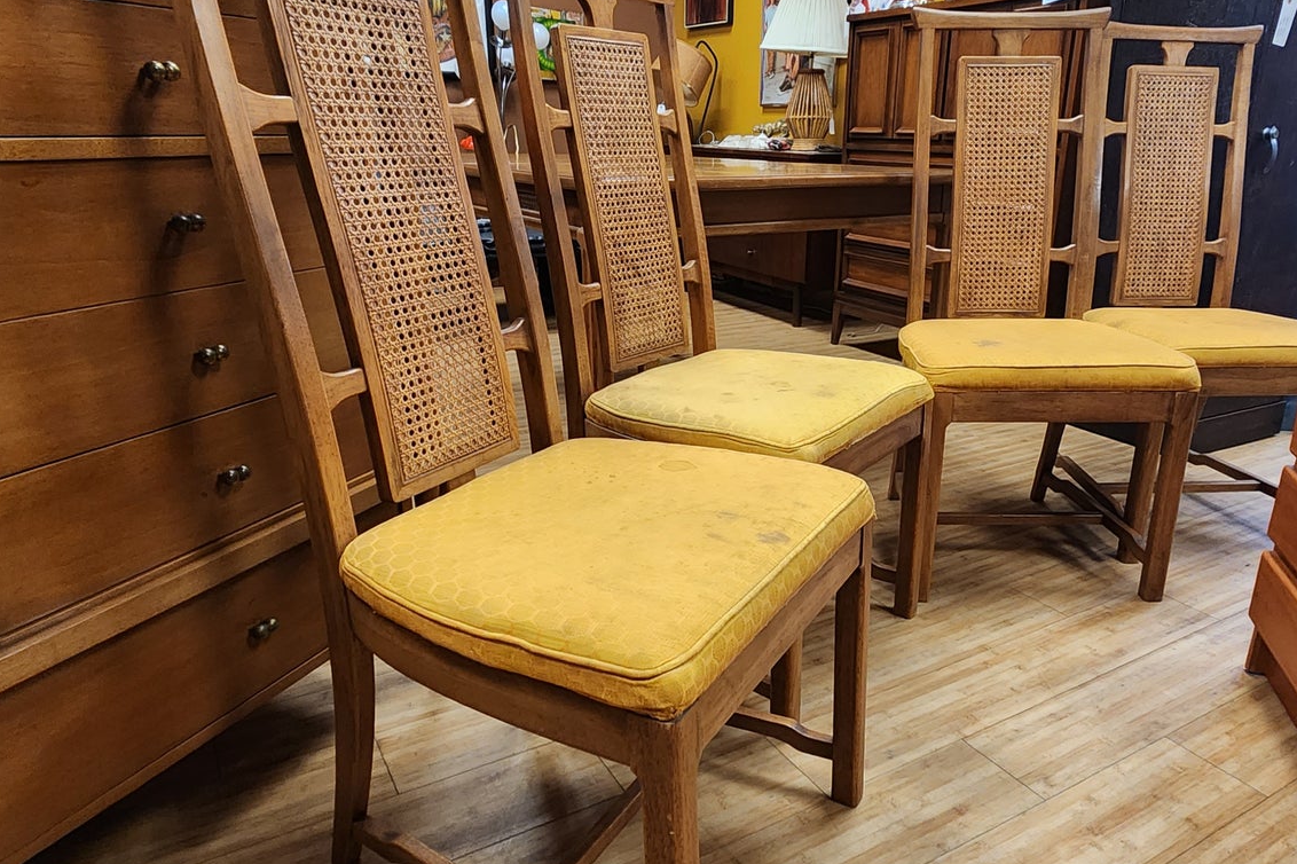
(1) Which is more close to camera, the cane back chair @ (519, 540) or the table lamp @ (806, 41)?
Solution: I'd say the cane back chair.
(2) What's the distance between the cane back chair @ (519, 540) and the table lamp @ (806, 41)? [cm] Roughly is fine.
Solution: 290 cm or so.
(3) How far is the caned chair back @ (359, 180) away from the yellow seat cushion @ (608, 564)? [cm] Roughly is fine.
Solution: Around 46 cm.
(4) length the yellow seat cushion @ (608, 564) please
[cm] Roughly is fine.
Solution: Estimated 44 cm.
